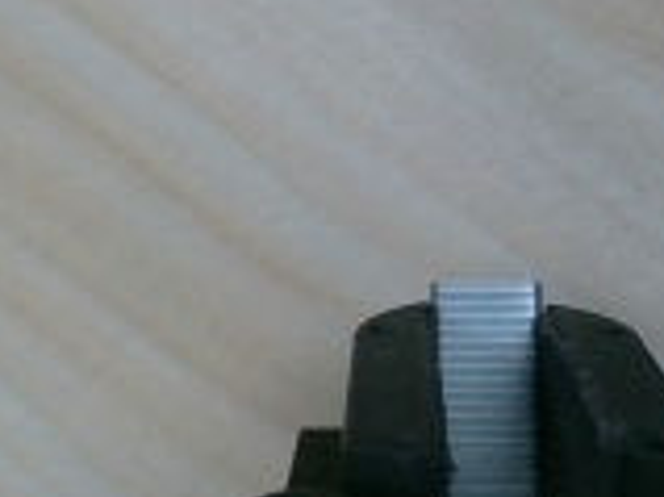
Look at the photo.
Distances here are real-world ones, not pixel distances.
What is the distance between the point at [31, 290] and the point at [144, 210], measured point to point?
1.9 cm

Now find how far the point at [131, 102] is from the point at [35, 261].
The distance is about 2.6 cm.

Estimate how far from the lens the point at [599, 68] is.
Around 13.0 cm.

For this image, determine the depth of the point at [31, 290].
13.0 cm or so.

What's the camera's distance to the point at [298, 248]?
That's 12.8 cm.

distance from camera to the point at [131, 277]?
Maybe 12.9 cm.

